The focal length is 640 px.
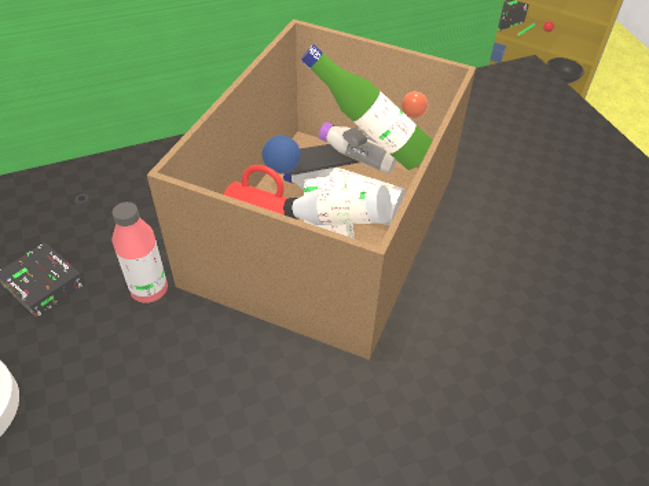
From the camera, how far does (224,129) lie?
89.3 cm

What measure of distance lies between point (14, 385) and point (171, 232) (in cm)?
26.3

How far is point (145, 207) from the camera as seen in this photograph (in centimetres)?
103.3

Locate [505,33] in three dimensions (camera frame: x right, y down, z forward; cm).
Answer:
(65.4, -75.6, 224.9)

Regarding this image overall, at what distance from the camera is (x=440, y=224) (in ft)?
3.347

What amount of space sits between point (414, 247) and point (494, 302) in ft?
0.465

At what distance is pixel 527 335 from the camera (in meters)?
0.883

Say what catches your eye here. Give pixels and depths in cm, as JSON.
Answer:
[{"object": "ball", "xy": [281, 154], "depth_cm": 91.5}, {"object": "box", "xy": [40, 279], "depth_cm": 90.1}, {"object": "bottle", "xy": [359, 153], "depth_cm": 100.3}]

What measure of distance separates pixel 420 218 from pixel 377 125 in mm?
156

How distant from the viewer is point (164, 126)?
132.3cm

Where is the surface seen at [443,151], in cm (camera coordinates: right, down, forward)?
(16.9, -12.9, 88.5)

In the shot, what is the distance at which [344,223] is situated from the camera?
83.8 centimetres

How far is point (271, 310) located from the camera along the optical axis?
868 millimetres

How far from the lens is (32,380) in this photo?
830 mm
